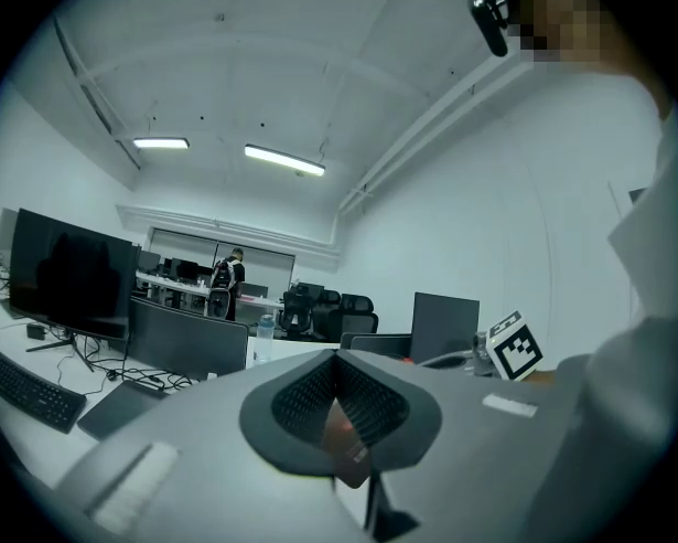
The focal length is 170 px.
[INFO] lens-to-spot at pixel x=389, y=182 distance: 2.51 m
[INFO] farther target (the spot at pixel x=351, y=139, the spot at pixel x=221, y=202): the spot at pixel x=221, y=202
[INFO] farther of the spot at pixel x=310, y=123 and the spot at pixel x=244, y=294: the spot at pixel x=244, y=294
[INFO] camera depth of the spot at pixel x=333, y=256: 3.86 m
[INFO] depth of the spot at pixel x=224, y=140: 2.11 m
